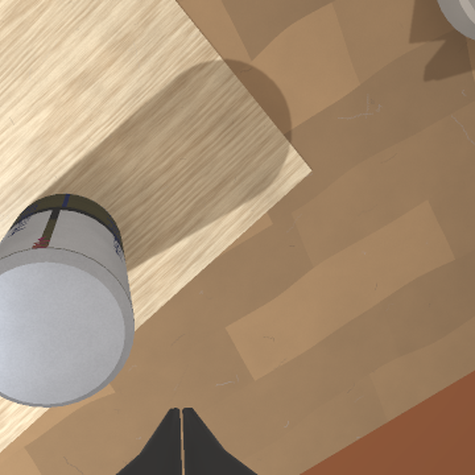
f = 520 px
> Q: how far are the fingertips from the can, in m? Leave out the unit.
0.067
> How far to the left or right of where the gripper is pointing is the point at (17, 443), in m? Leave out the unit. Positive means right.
-0.104
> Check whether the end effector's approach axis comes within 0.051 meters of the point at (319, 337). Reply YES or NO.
NO
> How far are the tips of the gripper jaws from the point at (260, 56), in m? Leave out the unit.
0.219
